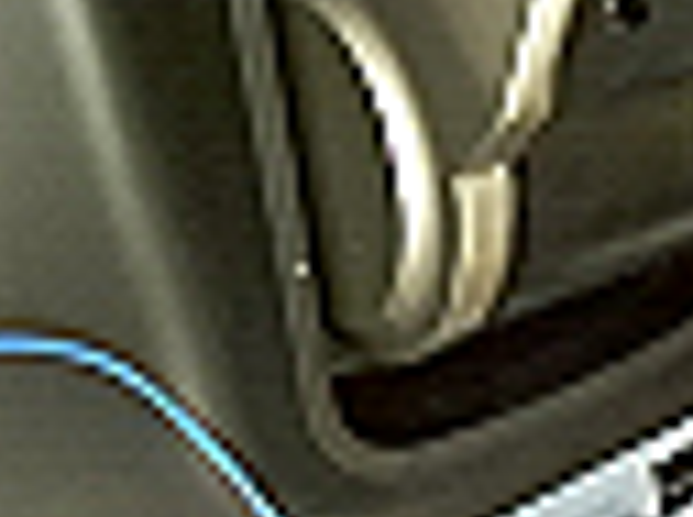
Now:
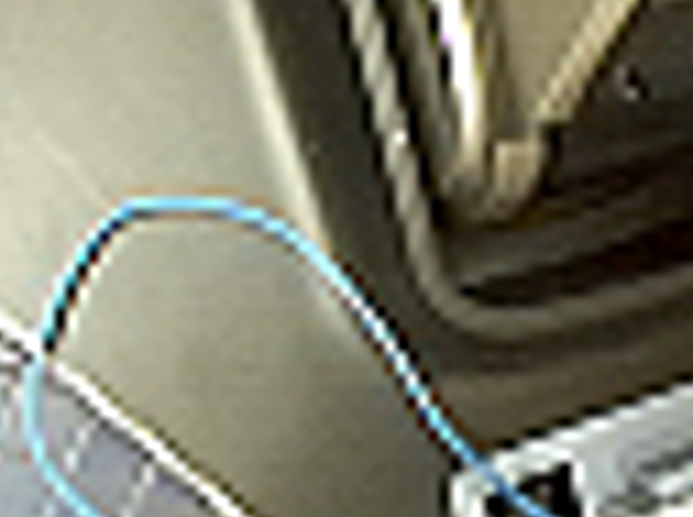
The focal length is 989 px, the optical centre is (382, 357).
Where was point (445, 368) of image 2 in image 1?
[318, 511]
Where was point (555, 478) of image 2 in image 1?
out of view
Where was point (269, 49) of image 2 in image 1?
[124, 128]
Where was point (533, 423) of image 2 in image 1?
out of view
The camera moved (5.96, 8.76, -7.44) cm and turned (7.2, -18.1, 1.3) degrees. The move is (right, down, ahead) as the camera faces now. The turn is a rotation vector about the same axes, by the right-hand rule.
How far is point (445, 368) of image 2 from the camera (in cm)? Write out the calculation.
Match in image 1: (318, 511)
Lens distortion: small
With the camera's turn undone = (318, 511) rotated by (-7.2, 18.1, -1.3) degrees = (644, 647)
Parallax in y = 647 - 368 = 279 px
Pixels from centre = 647 - 357 = 290 px
Depth = (focal length · move down - pixels from centre · move ahead) / parallax = (989 · 8.76 - 290 · (-7.44)) / 279 = (8663.64 - (-2157.6)) / 279 = 10821.24 / 279 = 38.8 cm
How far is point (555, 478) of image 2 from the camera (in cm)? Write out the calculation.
Match in image 1: out of view, so can't triangulate
Depth ≈ 40.4 cm
